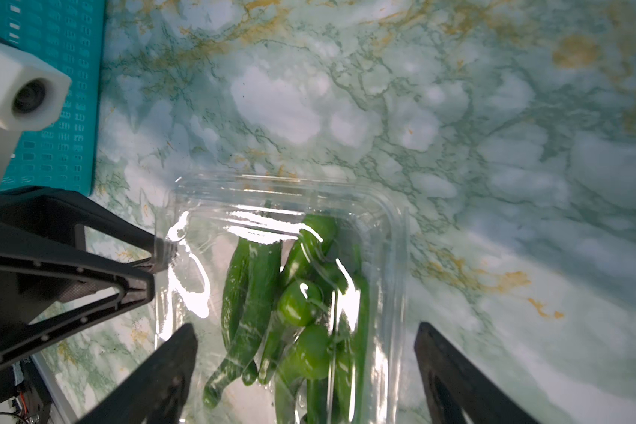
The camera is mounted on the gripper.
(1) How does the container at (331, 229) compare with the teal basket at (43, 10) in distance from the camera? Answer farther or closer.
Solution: closer
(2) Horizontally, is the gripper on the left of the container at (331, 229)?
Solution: yes
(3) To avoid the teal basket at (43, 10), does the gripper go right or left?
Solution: right
